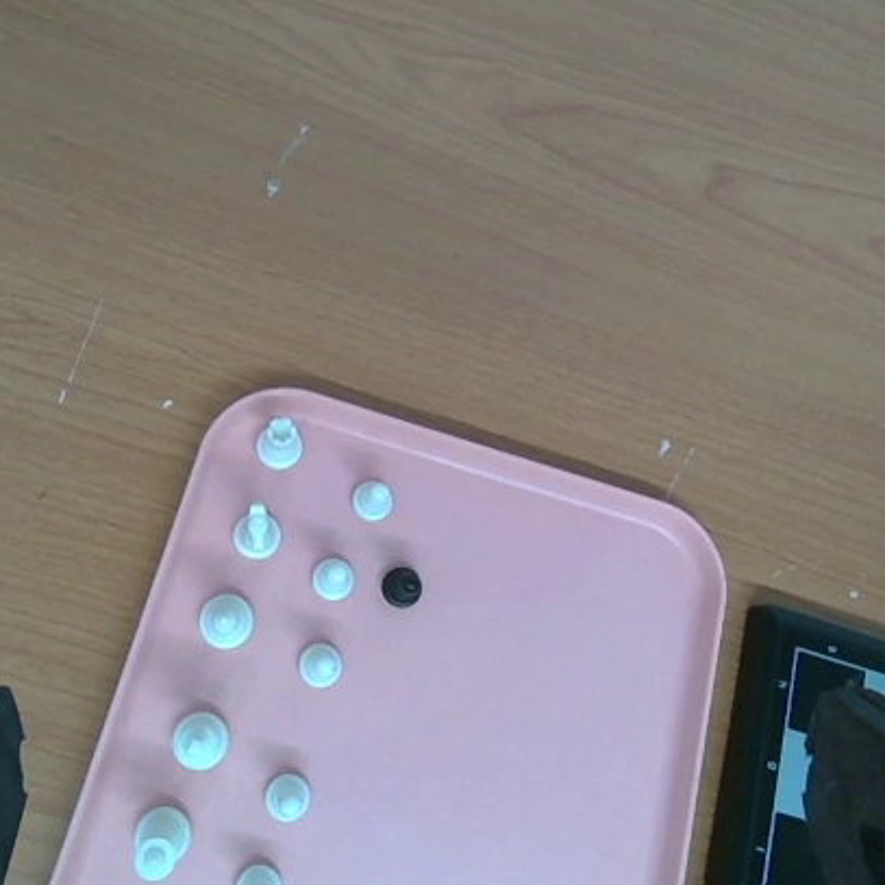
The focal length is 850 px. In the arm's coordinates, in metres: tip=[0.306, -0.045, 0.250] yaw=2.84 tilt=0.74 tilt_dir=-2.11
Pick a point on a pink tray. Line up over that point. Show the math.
Pink tray: at (501, 751)
Going straight down, the gripper lands at: (287, 700)
Error right in the image ≈ 0.082 m
Error up in the image ≈ -0.020 m
Image right, in the arm's axes = (cos(yaw), sin(yaw)) = (cos(2.84), sin(2.84)) = (-0.955, 0.297)
Image up, in the arm's axes = (-sin(yaw), cos(yaw)) = (-0.297, -0.955)
Move = error right * image right + error up * image up = 0.082 * (-0.955, 0.297) + (-0.020) * (-0.297, -0.955) = (-0.072, 0.043) m
Target = tip + move = (0.306, -0.045) + (-0.072, 0.043) = (0.234, -0.002) m
Length of the move = sqrt((-0.072)^2 + 0.043^2) = 0.084 m
Lined up already (within 0.02 m)? 0.084 >= 0.02, so no
